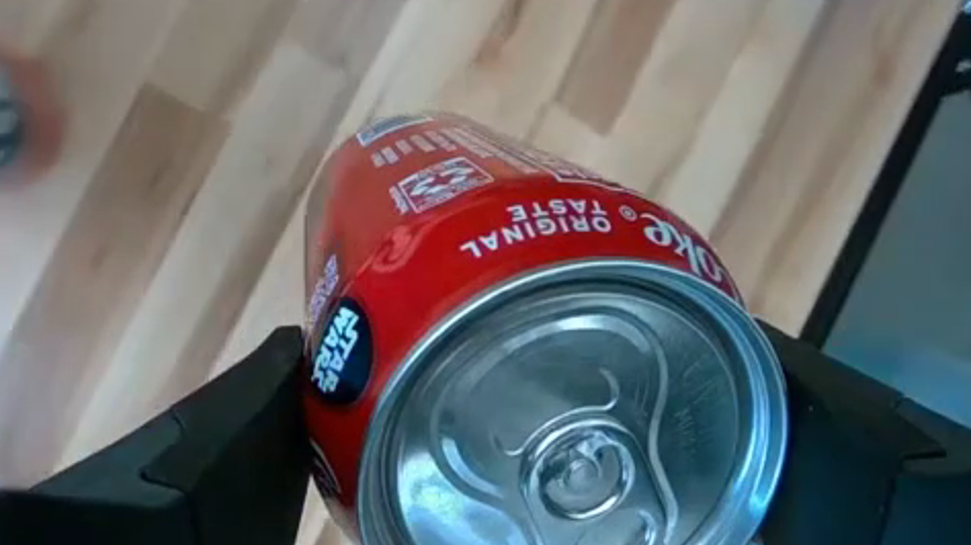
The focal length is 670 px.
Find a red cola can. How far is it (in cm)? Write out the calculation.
Location: (531, 382)
Opposite edges: (306, 360), (777, 360)
Size in pixels = 777 - 306 = 471 px
True size: about 5.8 cm
Distance from the camera = focal length * true size / size in pixels = 670 * 5.8 / 471 = 8.3 cm
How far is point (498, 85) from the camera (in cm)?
35.3
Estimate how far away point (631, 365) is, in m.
0.079
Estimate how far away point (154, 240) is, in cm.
31.3
